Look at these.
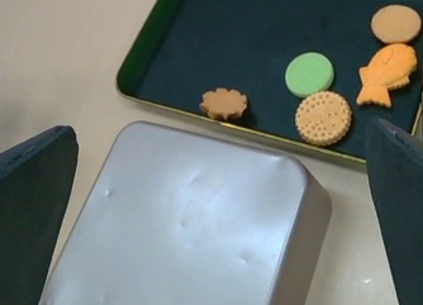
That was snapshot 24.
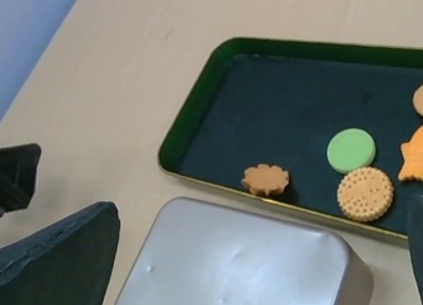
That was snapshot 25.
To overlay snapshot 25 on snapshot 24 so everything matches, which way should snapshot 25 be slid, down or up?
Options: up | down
up
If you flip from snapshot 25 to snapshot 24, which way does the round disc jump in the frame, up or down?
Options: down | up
up
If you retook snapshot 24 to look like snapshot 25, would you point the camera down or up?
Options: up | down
up
